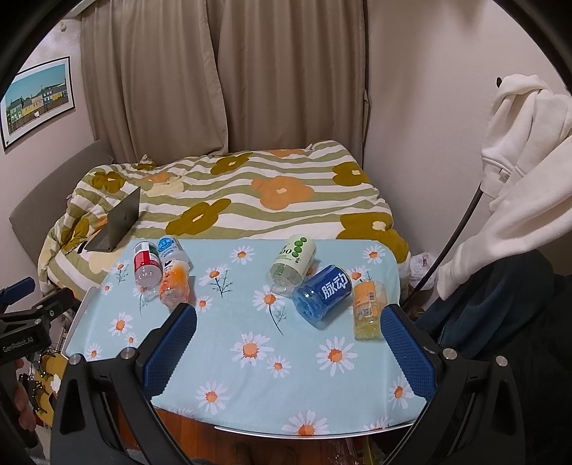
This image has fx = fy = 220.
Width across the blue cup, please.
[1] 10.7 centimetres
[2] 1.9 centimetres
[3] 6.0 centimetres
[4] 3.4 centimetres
3

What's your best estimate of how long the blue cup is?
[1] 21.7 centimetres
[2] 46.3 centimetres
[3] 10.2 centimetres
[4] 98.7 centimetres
3

